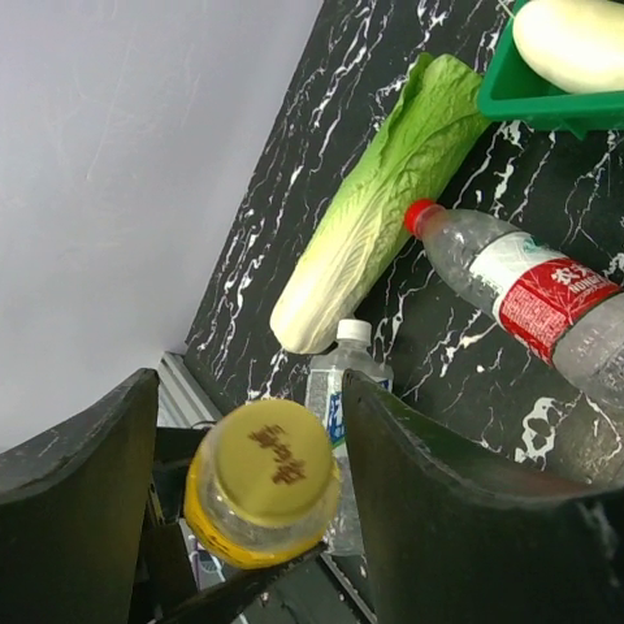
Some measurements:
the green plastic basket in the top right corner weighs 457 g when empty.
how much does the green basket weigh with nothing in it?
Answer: 457 g
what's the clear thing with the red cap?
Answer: it's a plastic drink bottle.
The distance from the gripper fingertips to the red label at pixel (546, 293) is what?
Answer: 0.238m away.
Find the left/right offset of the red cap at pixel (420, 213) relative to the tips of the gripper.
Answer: Close to 0.137m right.
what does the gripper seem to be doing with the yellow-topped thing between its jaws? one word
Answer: grasping
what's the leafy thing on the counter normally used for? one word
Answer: eating
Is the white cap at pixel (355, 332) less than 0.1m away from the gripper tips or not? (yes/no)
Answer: No
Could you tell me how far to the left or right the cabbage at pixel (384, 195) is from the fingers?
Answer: My estimate is 0.110m right.
